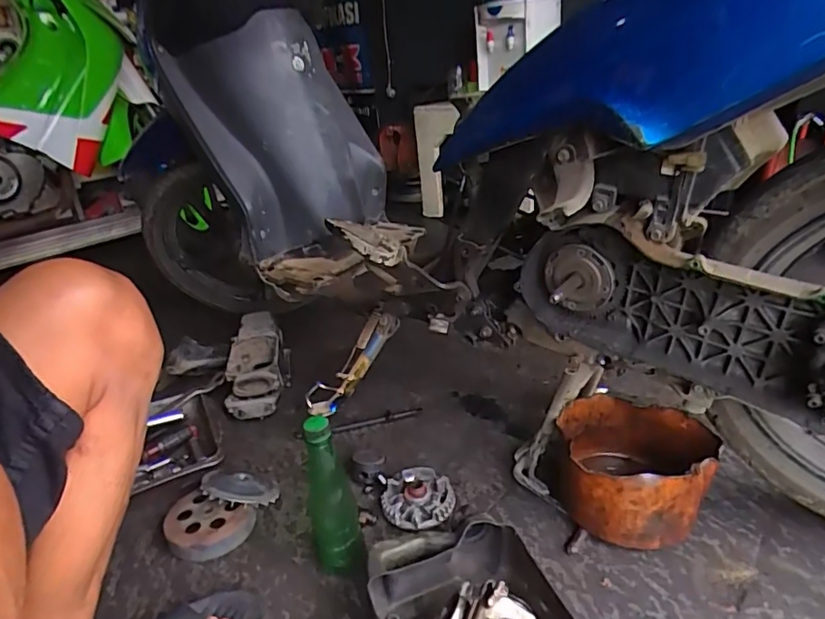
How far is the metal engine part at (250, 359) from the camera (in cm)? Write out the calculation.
Opposite edges: (255, 312), (253, 419)
Physical span: about 21.6 cm
Span in the image = sqrt((255 - 253)^2 + (419 - 312)^2) = 107 px
Focal length: about 540 px
Distance = focal length * physical span / span in the image = 540 * 21.6 / 107 = 109.0 cm
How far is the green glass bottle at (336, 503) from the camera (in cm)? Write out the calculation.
Opposite edges: (315, 415), (343, 573)
Physical span: about 19.1 cm
Span in the image = sqrt((343 - 315)^2 + (573 - 415)^2) = 160 px
Distance = focal length * physical span / span in the image = 540 * 19.1 / 160 = 64.5 cm
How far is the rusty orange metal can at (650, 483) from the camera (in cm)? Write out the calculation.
Opposite edges: (560, 466), (718, 466)
Physical span: about 20.9 cm
Span in the image = 718 - 560 = 158 px
Distance = focal length * physical span / span in the image = 540 * 20.9 / 158 = 71.4 cm
